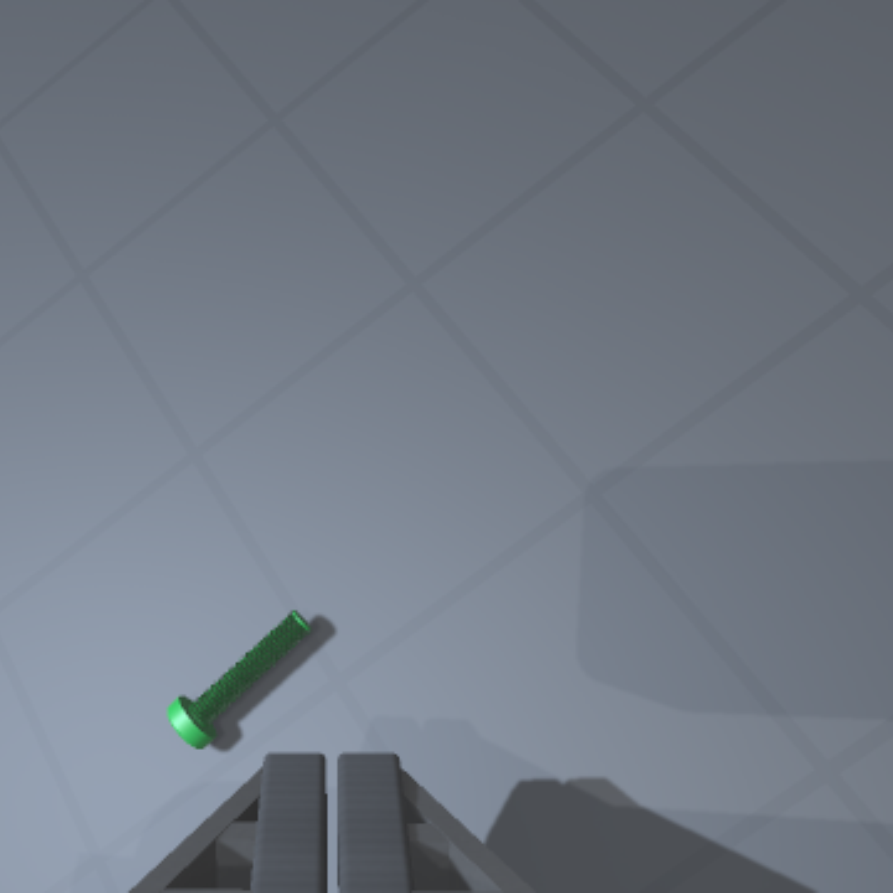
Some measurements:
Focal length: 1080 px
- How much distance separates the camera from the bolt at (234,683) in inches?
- 5.8 in.
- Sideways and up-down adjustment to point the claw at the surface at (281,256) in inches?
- Left: 0.3 in and up: 1.9 in.
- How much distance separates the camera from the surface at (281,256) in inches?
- 6.9 in.
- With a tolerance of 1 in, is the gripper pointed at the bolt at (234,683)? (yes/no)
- Yes.
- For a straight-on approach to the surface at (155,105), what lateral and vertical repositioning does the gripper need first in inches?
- Left: 1.3 in and up: 2.8 in.
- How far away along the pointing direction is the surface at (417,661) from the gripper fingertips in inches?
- 1.3 in.
